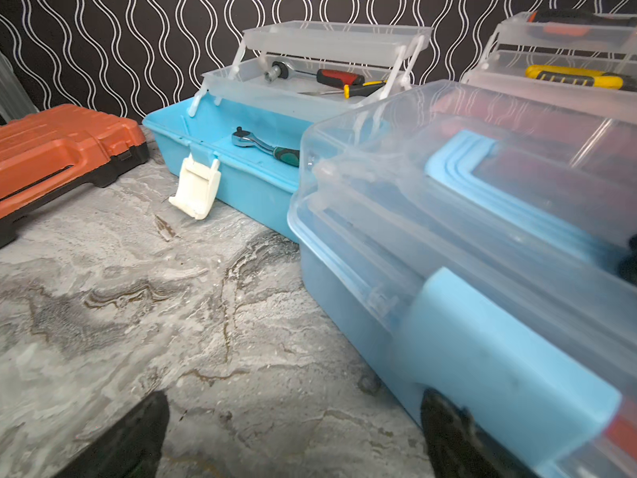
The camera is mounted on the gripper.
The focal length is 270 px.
### How far is the spot at pixel (195,135) from where the picture was taken? Give it in millimeters.
About 362 mm from the camera.

### Determine whether the spot at pixel (62,258) is located at a distance greater than 500 mm from the camera. Answer yes or no.
no

### What's the depth of the spot at pixel (270,278) in this frame? Give it in millimeters.
Maybe 232 mm.

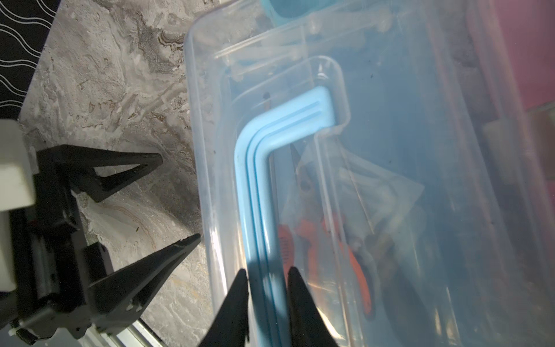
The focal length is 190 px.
### How far is the spot at pixel (54,65) from where the picture was taken? Give it in millimeters.
About 344 mm from the camera.

### Determine whether the spot at pixel (130,284) is located at a distance greater than 230 mm from the camera. Answer yes or no.
no

### What's the depth of the spot at pixel (148,211) in this frame? Give it in millimeters.
Maybe 268 mm.

